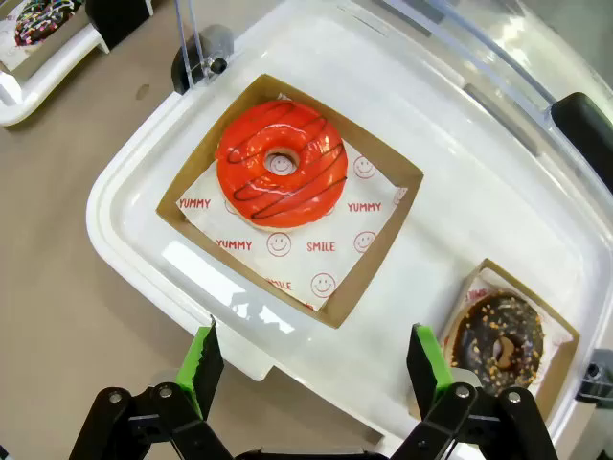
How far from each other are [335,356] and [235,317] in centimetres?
7.7

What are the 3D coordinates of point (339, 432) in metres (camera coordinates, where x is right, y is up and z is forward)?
(0.025, -0.150, 0.236)

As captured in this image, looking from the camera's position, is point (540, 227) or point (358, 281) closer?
point (358, 281)

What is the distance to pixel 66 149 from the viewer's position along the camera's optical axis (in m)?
0.24

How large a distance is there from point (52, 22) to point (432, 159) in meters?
0.38

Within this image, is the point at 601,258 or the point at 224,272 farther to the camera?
the point at 601,258

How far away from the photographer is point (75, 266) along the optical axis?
0.755 ft

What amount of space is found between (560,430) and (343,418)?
21.6cm

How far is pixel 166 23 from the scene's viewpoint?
273 mm

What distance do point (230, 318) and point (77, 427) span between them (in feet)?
0.56

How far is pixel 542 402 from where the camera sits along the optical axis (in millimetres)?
235

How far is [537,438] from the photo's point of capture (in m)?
0.07

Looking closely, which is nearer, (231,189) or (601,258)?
(231,189)

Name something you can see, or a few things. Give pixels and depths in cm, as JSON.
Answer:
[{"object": "red glazed donut", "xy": [280, 163], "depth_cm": 24.1}]

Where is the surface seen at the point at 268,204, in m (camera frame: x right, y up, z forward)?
(-0.024, 0.021, 0.220)

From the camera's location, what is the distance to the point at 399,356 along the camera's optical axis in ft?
0.80

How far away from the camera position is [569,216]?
288 mm

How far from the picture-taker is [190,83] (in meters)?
0.23
